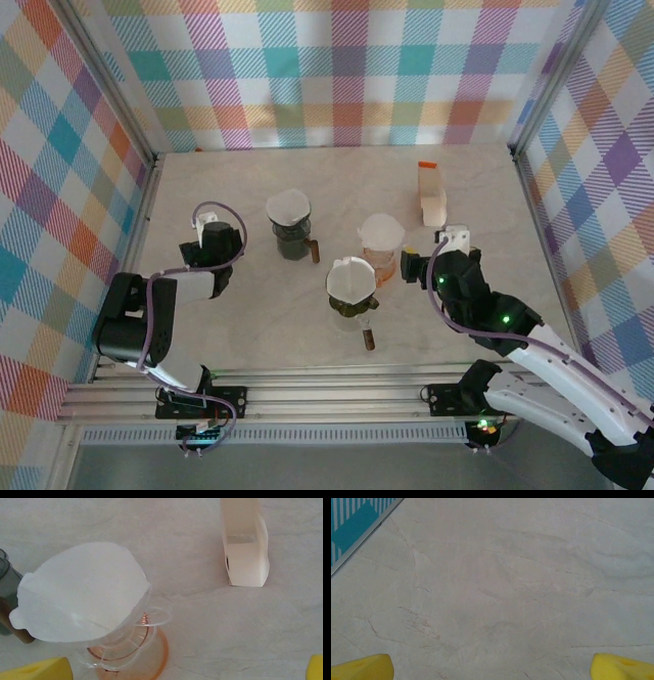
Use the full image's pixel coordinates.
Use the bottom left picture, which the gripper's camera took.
How far is the orange dripper at pixel (129,659) from the end effector fingertips in inches? Answer: 6.7 inches
Quick one: is the white paper filter at pixel (82,591) leftward of the tool tip? Write 1 for yes and 0 for no. Answer: 1
how far do I still have to push forward to be even with the white paper filter at pixel (82,591)
[inches] Answer: 5.0 inches
